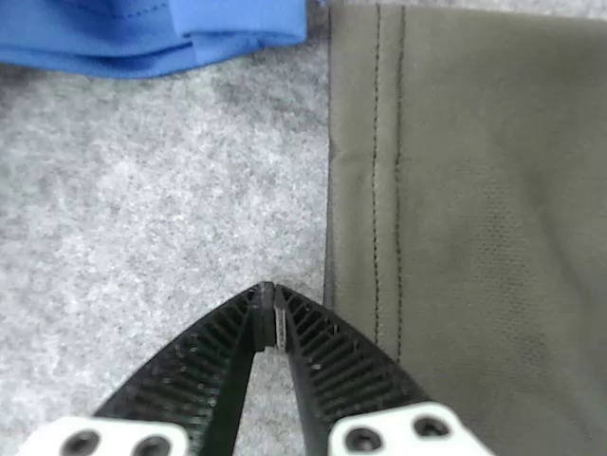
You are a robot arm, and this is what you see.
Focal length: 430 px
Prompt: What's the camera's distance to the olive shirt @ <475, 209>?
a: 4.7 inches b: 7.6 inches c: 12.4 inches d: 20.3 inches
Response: a: 4.7 inches

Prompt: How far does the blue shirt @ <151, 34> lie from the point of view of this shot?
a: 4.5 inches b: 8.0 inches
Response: a: 4.5 inches

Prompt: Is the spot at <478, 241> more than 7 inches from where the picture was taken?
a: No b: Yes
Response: a: No

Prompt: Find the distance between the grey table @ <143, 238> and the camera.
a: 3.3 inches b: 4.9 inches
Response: b: 4.9 inches

